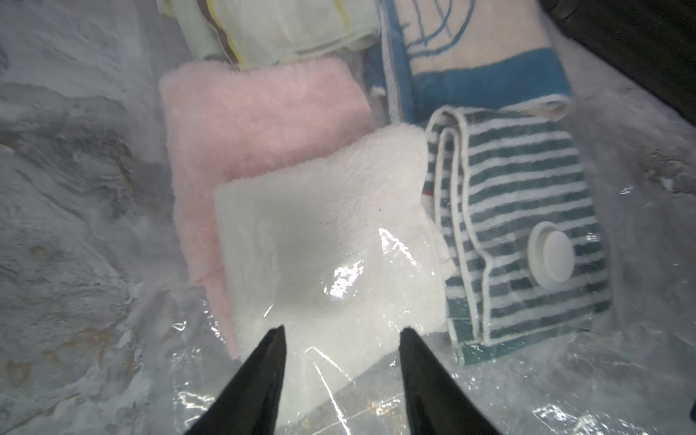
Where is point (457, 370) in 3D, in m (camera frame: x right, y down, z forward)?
(0.099, 0.134, 0.213)

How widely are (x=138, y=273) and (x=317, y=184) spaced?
0.151m

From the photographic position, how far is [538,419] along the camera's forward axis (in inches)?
8.81

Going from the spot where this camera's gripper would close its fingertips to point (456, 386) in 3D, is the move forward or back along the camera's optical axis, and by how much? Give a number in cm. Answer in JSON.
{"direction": "back", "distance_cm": 3.0}

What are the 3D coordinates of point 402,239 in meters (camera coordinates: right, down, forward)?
(0.039, 0.020, 0.163)

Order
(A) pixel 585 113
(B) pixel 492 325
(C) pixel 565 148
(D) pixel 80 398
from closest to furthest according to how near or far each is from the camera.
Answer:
(D) pixel 80 398
(B) pixel 492 325
(C) pixel 565 148
(A) pixel 585 113

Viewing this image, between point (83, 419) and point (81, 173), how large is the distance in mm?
160

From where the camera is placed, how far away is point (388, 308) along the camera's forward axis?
164 mm

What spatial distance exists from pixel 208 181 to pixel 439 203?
0.175 metres

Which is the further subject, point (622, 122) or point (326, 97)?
point (622, 122)

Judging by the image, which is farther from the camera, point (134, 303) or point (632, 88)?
point (632, 88)

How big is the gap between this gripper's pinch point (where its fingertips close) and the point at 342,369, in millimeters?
80

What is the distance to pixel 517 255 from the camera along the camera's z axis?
21.7 centimetres

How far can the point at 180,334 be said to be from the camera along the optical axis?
17.9cm

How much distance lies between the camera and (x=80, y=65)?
0.645 feet

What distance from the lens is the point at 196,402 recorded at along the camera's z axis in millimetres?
174

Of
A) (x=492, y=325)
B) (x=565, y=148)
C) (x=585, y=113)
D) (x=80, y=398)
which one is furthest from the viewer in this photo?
(x=585, y=113)

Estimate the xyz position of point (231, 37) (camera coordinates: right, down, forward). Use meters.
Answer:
(-0.099, -0.140, 0.214)

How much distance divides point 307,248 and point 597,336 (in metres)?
0.316

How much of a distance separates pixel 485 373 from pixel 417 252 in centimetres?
14.6

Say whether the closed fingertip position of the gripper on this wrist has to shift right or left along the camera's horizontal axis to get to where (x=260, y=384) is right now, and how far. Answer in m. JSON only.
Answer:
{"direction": "left", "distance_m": 0.025}

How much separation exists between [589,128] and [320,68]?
1.079ft

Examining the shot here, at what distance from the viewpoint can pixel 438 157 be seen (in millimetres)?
197

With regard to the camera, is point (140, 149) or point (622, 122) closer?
point (140, 149)

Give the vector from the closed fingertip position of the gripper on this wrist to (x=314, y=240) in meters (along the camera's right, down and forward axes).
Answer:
(-0.019, -0.031, 0.059)

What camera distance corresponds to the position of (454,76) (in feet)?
0.783

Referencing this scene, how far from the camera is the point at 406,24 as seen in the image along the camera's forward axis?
0.249 metres
